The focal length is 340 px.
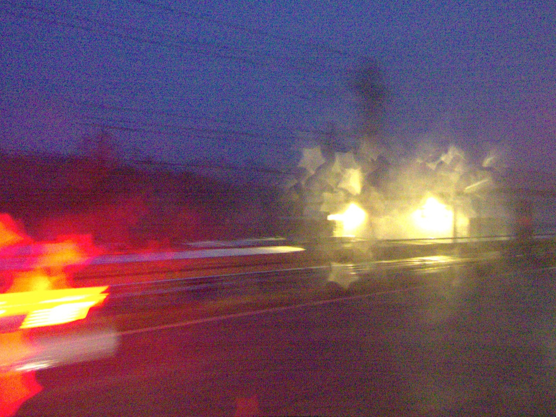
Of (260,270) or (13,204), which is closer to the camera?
(13,204)

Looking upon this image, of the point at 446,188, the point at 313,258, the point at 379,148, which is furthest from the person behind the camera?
the point at 446,188

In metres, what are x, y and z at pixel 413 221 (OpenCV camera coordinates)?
(21.42, 1.89, 52.78)

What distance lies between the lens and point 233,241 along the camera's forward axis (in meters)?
7.76

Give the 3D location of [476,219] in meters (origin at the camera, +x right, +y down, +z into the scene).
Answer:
(26.77, 1.35, 44.51)

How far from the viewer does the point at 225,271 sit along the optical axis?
19.5 ft

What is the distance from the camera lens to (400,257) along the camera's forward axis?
7809 millimetres

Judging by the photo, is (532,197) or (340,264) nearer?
(340,264)

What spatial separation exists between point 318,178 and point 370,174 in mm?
2850

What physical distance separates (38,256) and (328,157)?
1154cm

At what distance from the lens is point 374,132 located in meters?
10.5

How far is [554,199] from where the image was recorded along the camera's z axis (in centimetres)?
4627

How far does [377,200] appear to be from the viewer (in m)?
10.6

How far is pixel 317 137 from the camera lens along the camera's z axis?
505 inches

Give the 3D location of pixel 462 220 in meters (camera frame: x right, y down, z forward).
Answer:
(25.42, 1.62, 45.55)

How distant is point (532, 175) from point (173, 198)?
48.0 m

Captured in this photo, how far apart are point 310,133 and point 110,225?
11365 millimetres

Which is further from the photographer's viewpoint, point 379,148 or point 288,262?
point 379,148

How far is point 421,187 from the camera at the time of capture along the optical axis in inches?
2024

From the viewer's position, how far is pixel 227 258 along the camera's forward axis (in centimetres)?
587

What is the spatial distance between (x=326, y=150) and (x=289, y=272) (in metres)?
7.21

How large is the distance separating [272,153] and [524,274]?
8.28 meters

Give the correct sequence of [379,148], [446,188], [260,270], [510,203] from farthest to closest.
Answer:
[446,188]
[510,203]
[379,148]
[260,270]
